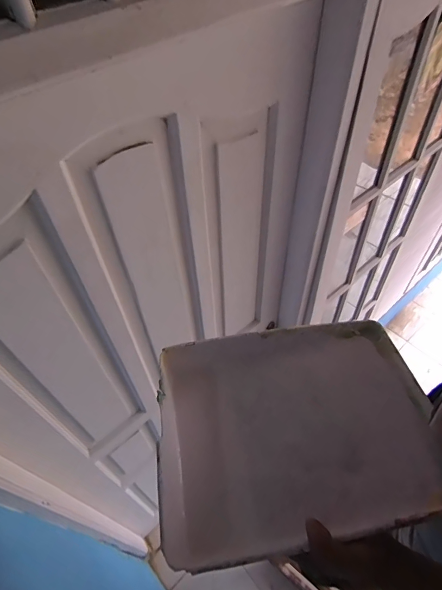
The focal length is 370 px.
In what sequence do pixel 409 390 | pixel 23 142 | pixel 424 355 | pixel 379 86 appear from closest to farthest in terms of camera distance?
pixel 23 142 → pixel 409 390 → pixel 379 86 → pixel 424 355

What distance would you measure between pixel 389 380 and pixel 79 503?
93.1cm

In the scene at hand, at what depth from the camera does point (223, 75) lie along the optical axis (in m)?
0.53

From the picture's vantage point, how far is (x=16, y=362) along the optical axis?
606mm

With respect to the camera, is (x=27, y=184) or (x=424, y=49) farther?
(x=424, y=49)

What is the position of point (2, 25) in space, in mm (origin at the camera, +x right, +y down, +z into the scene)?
(-173, -214, 287)

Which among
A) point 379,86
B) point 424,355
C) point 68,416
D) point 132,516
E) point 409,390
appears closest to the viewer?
point 409,390

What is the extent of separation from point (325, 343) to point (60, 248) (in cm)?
42.3

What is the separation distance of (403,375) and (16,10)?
23.47 inches

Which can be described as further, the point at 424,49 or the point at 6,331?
the point at 424,49

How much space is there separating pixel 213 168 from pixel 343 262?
0.68m

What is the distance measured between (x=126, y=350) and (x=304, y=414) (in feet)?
1.35

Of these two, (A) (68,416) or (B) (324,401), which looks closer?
(B) (324,401)

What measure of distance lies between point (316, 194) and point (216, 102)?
0.54 metres

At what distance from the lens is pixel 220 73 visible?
20.48 inches

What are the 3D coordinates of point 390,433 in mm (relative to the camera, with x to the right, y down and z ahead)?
(223, 181, 491)

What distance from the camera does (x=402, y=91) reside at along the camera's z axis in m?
0.78

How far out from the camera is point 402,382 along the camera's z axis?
1.749 feet

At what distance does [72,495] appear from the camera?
1.00 meters

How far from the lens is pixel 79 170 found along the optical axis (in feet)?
1.58

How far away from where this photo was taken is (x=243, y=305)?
113.6cm

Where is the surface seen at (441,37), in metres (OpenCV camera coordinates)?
(0.449, -0.525, 0.746)

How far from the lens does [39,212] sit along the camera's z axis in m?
0.48
